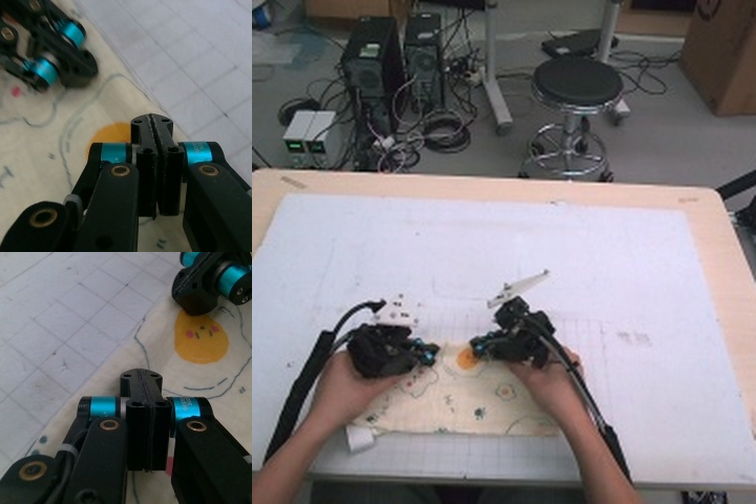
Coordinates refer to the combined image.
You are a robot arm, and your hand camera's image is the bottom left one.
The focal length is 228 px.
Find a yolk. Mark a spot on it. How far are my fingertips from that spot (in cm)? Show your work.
Where the fingertips would meet: at (137, 390), depth ≈ 11.2 cm
Yolk: at (201, 339), depth ≈ 12.8 cm
Forward = object depth - fingertip depth = 12.8 - 11.2 = 1.6 cm
Right of the fingertips ≈ 3.8 cm
Down from the fingertips ≈ -2.8 cm
Distance = √(forward² + right² + down²) = √(1.6² + 3.8² + (-2.8)²) = 5.0 cm
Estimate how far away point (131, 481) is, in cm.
8.4
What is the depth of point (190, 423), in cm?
6.8
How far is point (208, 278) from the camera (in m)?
0.115
